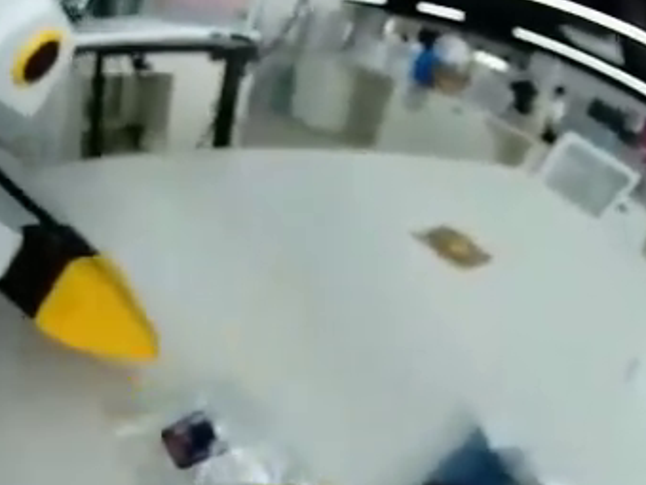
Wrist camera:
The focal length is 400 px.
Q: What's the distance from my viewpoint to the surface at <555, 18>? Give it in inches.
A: About 129.6 in from the camera.
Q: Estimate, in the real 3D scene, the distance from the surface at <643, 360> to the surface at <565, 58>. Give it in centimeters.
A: Best guess: 438.9 cm.
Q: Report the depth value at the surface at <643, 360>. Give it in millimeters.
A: 290 mm, roughly.
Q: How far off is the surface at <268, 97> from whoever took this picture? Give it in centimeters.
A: That's 365.9 cm.
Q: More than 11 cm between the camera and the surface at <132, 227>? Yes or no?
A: yes
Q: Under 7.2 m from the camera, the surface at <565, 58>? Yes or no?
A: yes
